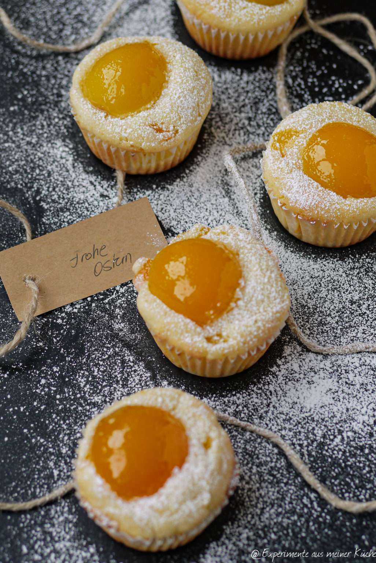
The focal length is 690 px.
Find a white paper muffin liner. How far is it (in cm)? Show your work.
Position in the image: (156, 541)
Opposite edges: (104, 531), (227, 503)
Apparent size = sqrt((227 - 104)^2 + (531 - 503)^2) = 126 px
True size ≈ 5.5 cm
Distance = focal length * true size / apparent size = 690 * 5.5 / 126 = 30.1 cm
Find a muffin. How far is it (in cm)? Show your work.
Position in the image: (155, 469)
Opposite edges: (97, 523), (213, 412)
Apparent size = sqrt((213 - 97)^2 + (523 - 412)^2) = 161 px
True size ≈ 7.0 cm
Distance = focal length * true size / apparent size = 690 * 7.0 / 161 = 30.0 cm
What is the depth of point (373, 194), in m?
0.38
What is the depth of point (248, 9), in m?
0.43
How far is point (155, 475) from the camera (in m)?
0.29
